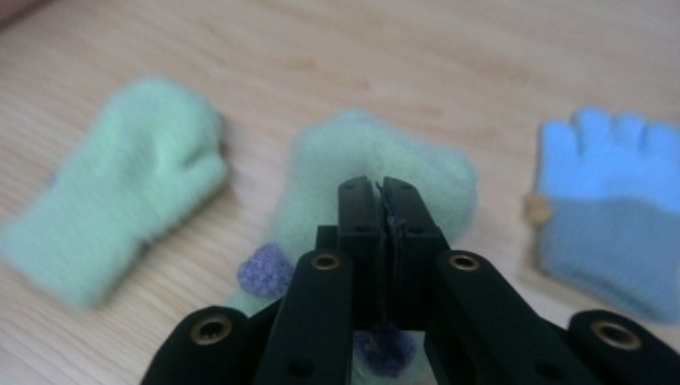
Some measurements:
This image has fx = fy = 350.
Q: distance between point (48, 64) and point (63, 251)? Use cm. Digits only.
15.6
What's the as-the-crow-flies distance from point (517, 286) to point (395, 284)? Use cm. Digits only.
11.5
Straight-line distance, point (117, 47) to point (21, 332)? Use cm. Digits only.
18.6
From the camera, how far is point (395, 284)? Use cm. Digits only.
7.7
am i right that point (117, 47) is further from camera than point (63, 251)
yes
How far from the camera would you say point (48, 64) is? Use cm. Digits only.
22.8
